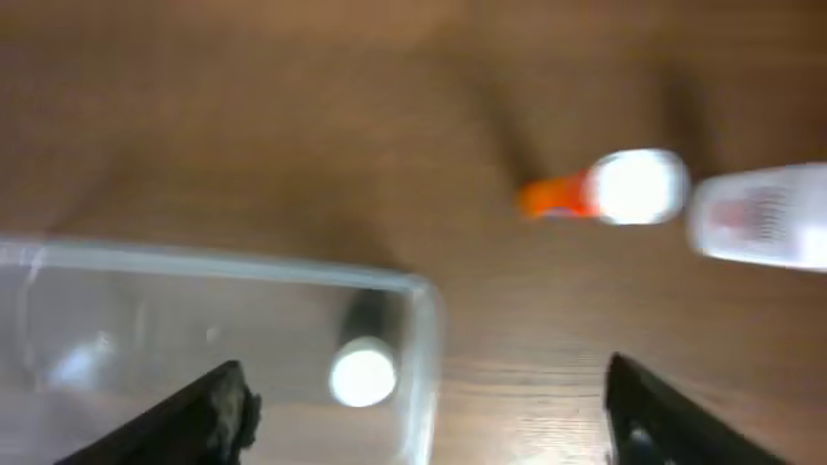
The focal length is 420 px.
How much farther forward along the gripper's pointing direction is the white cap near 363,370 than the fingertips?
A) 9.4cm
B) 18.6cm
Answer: A)
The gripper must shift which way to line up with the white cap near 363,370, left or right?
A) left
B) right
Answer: A)
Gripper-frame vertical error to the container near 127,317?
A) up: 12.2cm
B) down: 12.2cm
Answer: B)
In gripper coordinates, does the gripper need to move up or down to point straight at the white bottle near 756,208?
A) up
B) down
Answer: B)
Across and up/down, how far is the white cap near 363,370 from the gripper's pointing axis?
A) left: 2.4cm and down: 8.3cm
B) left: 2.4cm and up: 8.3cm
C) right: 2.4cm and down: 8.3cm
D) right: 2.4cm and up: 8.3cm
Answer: A)
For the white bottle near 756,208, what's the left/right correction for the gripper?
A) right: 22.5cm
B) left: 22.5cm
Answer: A)
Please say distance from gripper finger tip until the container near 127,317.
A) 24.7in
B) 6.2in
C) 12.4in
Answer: C)
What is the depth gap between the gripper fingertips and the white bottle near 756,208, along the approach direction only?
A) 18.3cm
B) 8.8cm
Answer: A)
